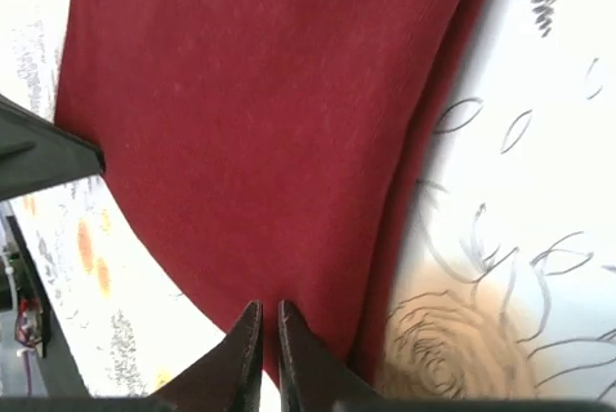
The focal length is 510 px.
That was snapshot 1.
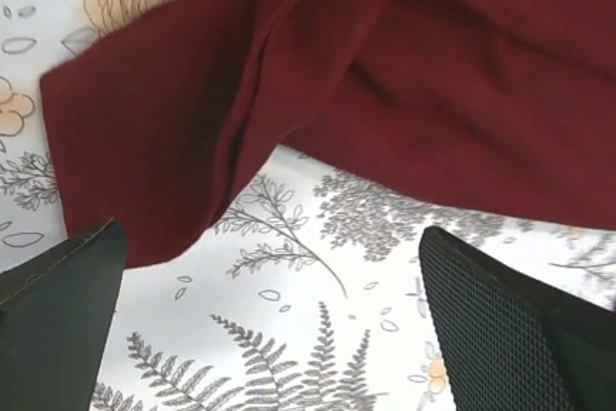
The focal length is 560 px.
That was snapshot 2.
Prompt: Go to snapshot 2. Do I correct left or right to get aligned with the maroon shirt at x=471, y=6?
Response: right

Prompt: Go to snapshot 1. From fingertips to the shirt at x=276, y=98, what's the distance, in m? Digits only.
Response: 0.063

